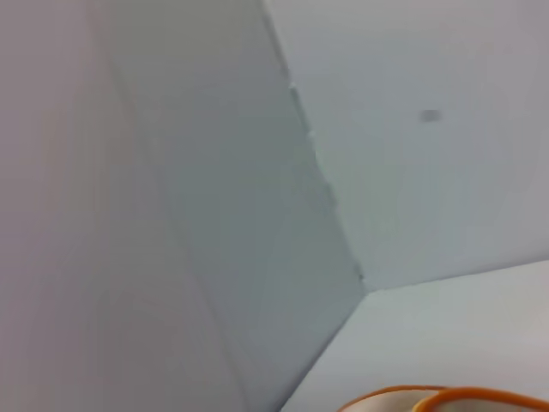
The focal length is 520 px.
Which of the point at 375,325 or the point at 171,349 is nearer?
the point at 171,349

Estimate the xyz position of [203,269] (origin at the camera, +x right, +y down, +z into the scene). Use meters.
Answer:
(-0.075, 0.071, 0.602)

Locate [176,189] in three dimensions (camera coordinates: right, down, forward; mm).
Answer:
(-106, -22, 599)

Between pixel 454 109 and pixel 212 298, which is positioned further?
pixel 454 109

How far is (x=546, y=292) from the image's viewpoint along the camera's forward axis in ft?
2.27

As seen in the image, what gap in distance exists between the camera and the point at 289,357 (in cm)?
69.9

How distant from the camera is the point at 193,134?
2.142 ft

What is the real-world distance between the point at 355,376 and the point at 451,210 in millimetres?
345

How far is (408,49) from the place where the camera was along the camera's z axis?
0.82 meters

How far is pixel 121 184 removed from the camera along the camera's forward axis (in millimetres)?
530

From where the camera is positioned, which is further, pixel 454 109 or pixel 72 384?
pixel 454 109

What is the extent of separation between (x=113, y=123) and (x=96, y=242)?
13.5 centimetres

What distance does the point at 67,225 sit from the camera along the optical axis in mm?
462

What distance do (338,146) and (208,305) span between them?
43.0cm

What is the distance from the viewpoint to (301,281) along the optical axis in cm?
78.1

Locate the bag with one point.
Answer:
[445, 396]

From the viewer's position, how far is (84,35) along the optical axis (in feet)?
1.78

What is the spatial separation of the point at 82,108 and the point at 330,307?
0.49 metres
